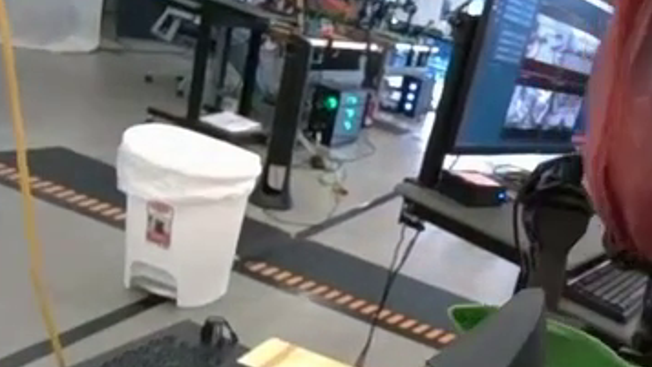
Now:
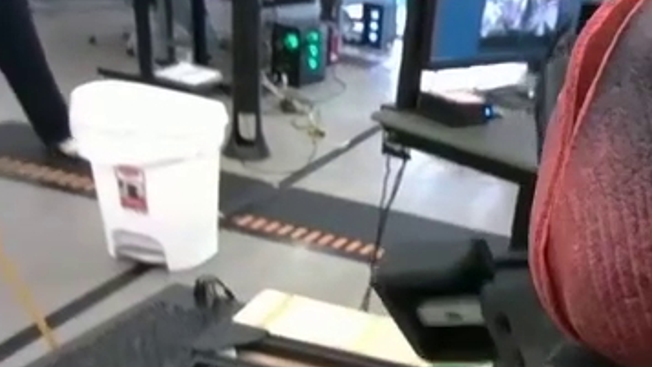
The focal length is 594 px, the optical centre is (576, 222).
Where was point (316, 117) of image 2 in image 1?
[342, 176]
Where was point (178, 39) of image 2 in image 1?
[227, 89]
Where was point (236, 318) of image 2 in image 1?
[241, 360]
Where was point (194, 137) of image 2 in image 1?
[225, 182]
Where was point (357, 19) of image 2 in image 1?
[395, 88]
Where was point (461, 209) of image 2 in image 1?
[465, 281]
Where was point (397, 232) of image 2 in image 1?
[401, 296]
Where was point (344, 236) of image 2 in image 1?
[350, 293]
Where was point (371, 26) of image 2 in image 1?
[408, 96]
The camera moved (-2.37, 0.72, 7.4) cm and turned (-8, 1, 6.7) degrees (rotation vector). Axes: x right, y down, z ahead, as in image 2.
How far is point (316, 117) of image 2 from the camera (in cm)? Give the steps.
In image 1: (342, 176)
Lens distortion: small
Without the rotation = (342, 176) rotated by (8, -1, -6.7) degrees = (317, 120)
Parallax in y = 120 - 117 = 3 px, too small to triangulate
Depth ~ 410.1 cm
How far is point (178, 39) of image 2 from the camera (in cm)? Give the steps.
In image 1: (227, 89)
Lens distortion: small
Without the rotation = (227, 89) rotated by (8, -1, -6.7) degrees = (181, 42)
Parallax in x = 181 - 178 = 3 px, too small to triangulate
Depth ~ 383.2 cm
